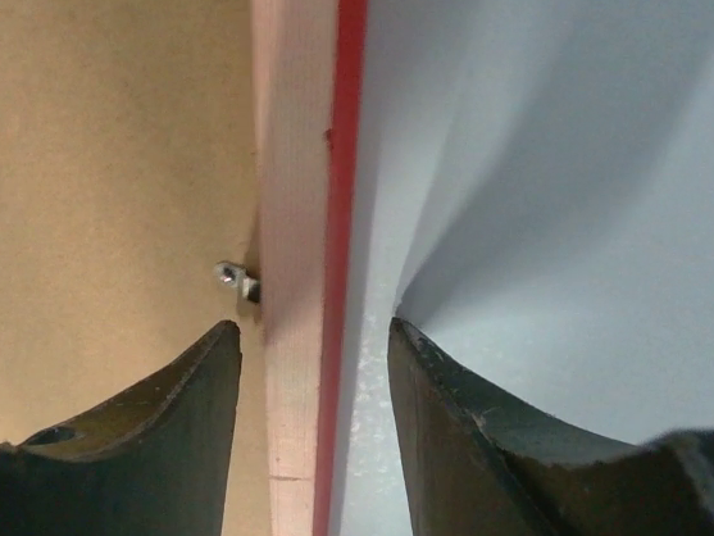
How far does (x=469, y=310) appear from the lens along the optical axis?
0.141m

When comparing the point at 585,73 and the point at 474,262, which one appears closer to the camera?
the point at 585,73

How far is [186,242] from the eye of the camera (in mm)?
144

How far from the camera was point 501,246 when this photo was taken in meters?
0.129

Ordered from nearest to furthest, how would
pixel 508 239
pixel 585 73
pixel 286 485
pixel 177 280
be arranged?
pixel 585 73
pixel 508 239
pixel 177 280
pixel 286 485

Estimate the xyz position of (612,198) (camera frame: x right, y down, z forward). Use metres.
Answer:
(0.052, -0.014, 0.116)

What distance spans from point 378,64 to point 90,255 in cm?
10.2

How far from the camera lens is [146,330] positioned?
16.9 cm

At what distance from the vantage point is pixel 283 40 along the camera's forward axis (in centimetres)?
10.1

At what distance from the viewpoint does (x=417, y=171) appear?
0.124 metres

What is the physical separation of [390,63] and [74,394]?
0.172 m

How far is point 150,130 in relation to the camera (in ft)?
0.421

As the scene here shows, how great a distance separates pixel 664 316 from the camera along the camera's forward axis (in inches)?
5.01

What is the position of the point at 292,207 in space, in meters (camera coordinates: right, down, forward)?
(-0.014, -0.013, 0.120)

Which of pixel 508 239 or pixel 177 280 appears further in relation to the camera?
pixel 177 280

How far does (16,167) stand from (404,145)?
0.109 meters

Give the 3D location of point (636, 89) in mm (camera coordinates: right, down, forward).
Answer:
(51, -33, 104)

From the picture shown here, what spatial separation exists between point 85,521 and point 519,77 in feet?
0.333

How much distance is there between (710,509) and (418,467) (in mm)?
76

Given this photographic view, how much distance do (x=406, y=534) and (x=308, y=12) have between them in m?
0.179

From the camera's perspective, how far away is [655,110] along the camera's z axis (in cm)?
10.5

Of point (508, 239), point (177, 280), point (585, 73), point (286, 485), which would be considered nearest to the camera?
point (585, 73)

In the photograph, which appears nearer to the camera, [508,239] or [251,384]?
[508,239]
